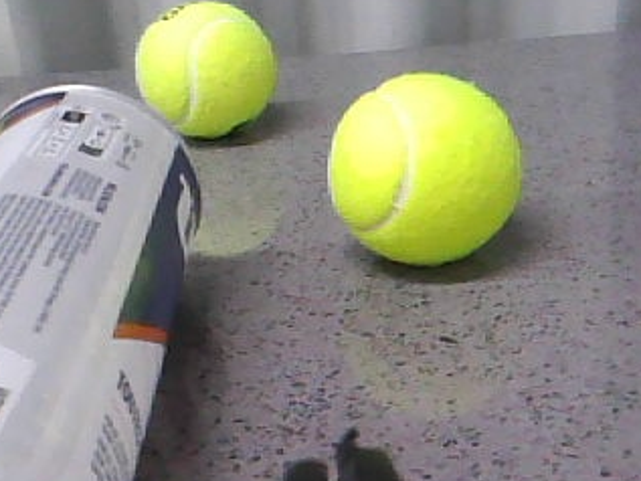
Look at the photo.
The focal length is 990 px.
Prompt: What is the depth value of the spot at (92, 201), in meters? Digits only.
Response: 0.242

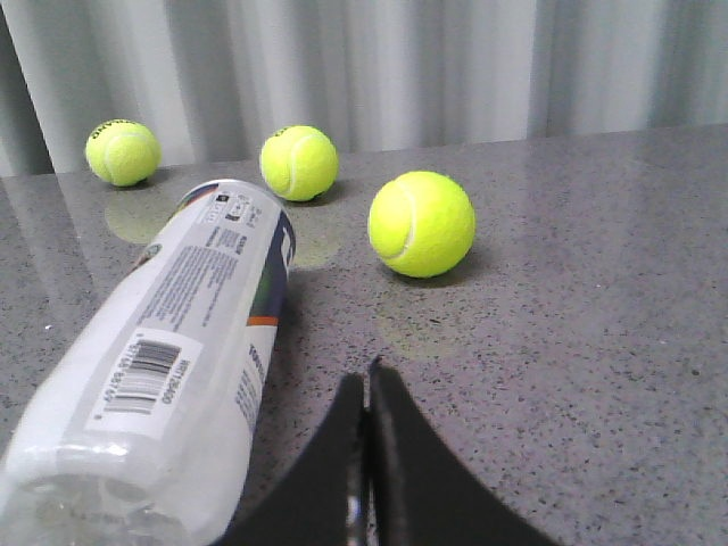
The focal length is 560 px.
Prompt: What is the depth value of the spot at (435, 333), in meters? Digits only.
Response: 0.294

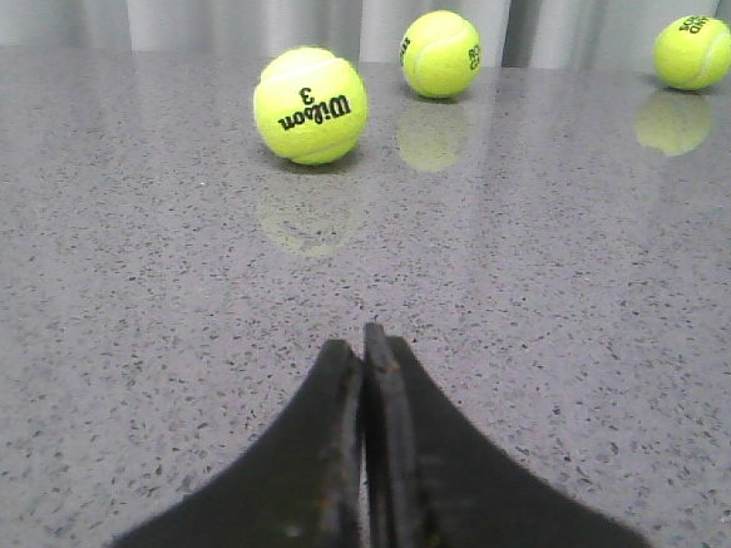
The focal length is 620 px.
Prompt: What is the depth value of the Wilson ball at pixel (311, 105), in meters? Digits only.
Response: 0.334

